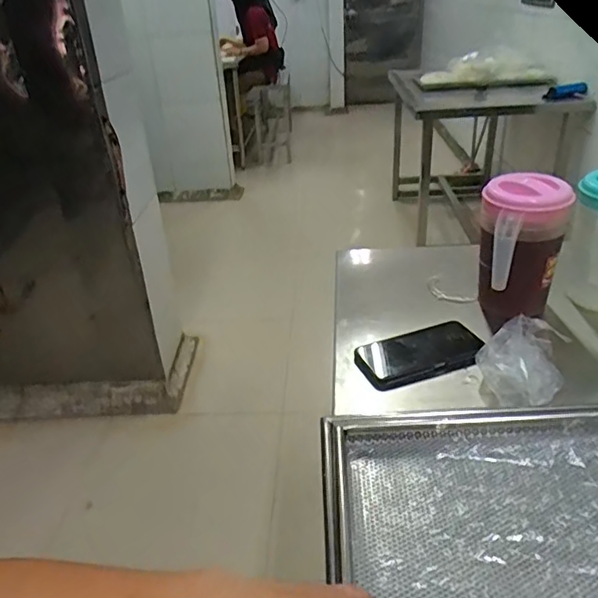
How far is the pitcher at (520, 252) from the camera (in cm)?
74.3
